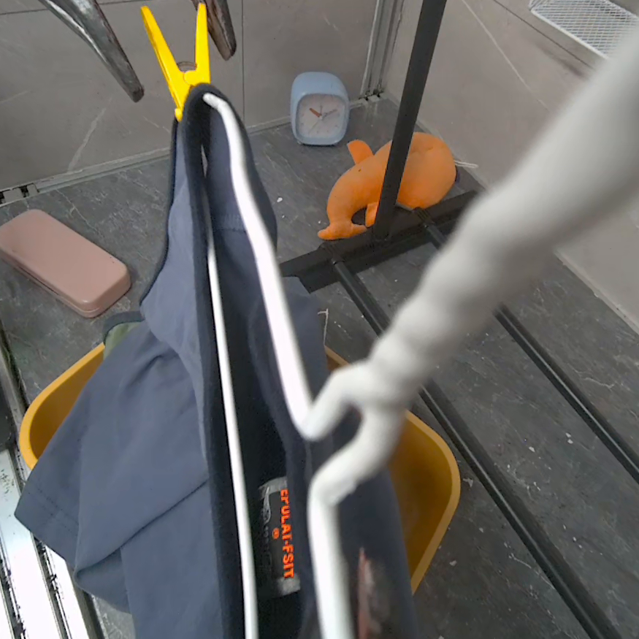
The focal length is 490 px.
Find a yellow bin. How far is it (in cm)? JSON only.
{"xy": [423, 470], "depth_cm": 48.6}
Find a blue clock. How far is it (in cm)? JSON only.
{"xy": [317, 90], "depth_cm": 75.2}
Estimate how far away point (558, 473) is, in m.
0.550
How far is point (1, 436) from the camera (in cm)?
47.3
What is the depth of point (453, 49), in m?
0.816
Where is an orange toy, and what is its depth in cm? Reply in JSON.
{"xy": [429, 178], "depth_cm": 70.5}
